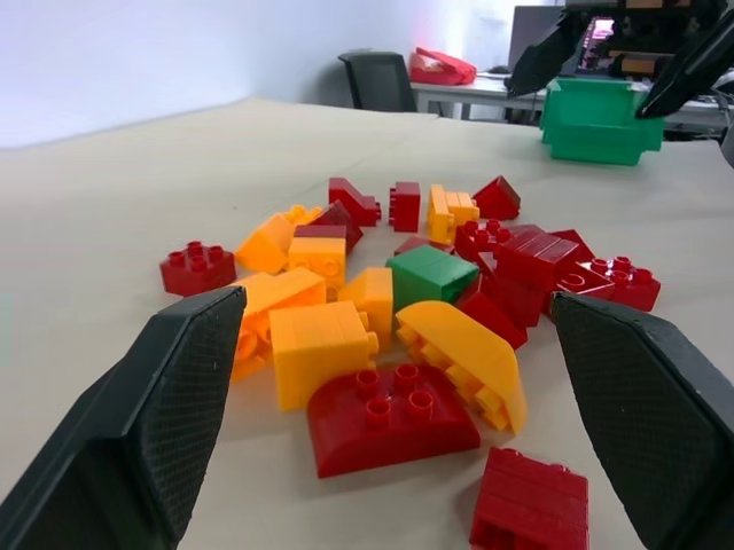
<question>What's the distance to pixel (x=569, y=264) from the camera position? Tell me briefly.</question>
<answer>About 224 mm.</answer>
<question>Can you tell how far pixel (x=699, y=367) is from the camera? Tell me briefly.</question>
<answer>Depth: 66 mm.</answer>
<question>If you stretched a string from pixel (x=313, y=197) straight to the green block at (x=431, y=276), how long would it be? Tell me briefly.</question>
<answer>About 220 mm apart.</answer>
<question>Does the curved orange-yellow brick at (x=465, y=358) fall at a range of less than 90 mm from the camera?</question>
<answer>No</answer>
<question>depth check: the green block at (x=431, y=276) beyond pixel (x=252, y=241)?</question>
<answer>No</answer>
<question>Pixel (x=205, y=330) closer than 60 mm to the lens?</question>
<answer>No</answer>
<question>When you look at this photo, can you tell me which of the two, pixel (x=313, y=197) or pixel (x=569, y=520), is positioned farther away from the camera that took it? Tell me briefly.</question>
<answer>Pixel (x=313, y=197), by depth.</answer>
<question>the depth at pixel (x=532, y=494)? Tell me briefly.</question>
<answer>Roughly 125 mm.</answer>
